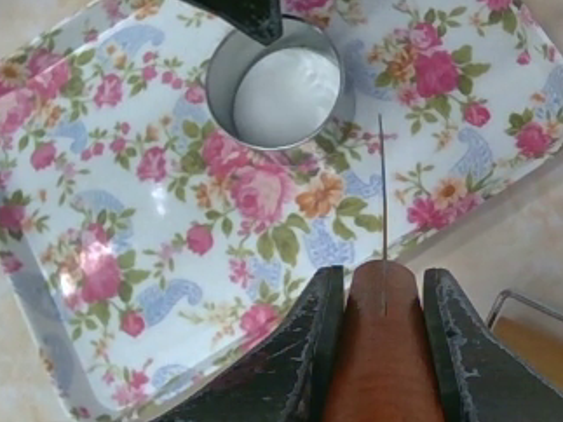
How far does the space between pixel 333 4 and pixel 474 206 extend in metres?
0.136

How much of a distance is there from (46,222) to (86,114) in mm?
62

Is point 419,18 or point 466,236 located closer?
point 466,236

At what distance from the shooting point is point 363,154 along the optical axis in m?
0.382

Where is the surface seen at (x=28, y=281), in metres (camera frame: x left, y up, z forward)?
(0.129, -0.037, 0.424)

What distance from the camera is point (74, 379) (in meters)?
0.406

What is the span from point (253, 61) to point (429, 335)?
1.020 feet

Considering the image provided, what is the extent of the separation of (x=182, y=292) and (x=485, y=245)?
0.155 meters

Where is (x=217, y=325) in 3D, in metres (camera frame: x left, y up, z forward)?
(0.030, -0.056, 0.388)

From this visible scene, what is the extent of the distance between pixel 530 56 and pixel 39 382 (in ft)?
0.991

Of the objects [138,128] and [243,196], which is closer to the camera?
[243,196]

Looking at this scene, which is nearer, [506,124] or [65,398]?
[506,124]

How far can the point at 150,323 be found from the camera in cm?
39.9

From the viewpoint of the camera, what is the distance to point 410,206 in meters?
0.369

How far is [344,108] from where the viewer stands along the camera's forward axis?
382 mm

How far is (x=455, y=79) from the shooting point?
0.375m

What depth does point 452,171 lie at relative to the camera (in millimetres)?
366

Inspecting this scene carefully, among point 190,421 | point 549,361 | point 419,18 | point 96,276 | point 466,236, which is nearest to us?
point 190,421

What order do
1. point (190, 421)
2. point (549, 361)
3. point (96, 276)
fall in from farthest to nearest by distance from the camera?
point (96, 276) → point (549, 361) → point (190, 421)

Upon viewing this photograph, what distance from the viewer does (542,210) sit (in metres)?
0.350

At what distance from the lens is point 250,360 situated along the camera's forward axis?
10.0 centimetres

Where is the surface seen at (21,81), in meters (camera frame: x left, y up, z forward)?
(0.144, 0.074, 0.455)

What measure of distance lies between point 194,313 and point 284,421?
0.318m
